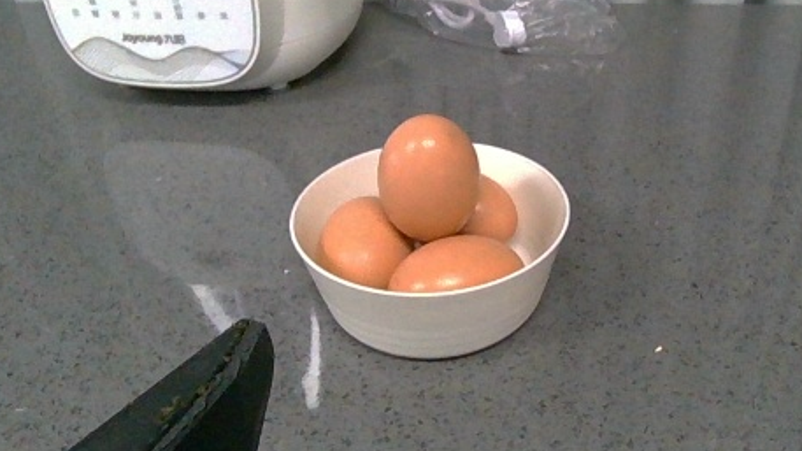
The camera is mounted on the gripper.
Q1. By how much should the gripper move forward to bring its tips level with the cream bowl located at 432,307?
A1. 123 mm

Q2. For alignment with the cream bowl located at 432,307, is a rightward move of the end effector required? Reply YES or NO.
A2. NO

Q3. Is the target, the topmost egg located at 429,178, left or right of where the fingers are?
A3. Left

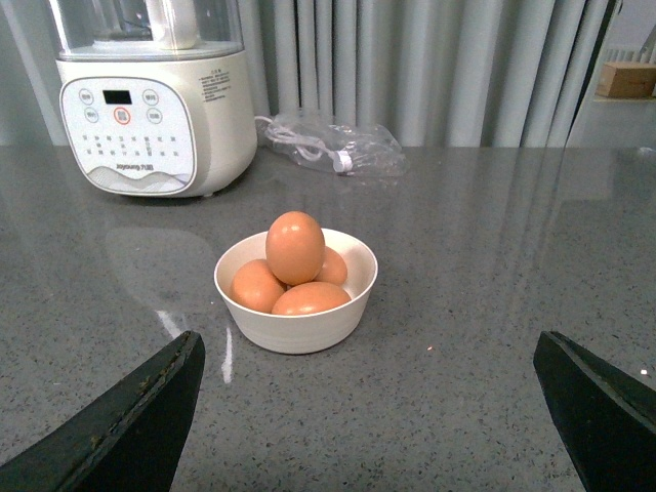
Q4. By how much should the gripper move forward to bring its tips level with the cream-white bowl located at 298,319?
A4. 122 mm

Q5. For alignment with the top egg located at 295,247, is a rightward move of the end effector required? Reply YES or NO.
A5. NO

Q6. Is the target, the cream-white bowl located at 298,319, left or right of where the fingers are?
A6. Left

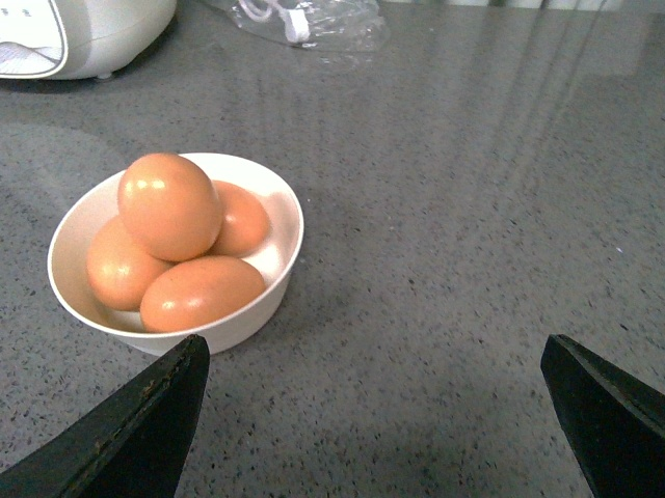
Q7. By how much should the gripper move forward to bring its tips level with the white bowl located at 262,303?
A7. 69 mm

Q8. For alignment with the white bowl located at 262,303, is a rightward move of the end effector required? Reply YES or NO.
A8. NO

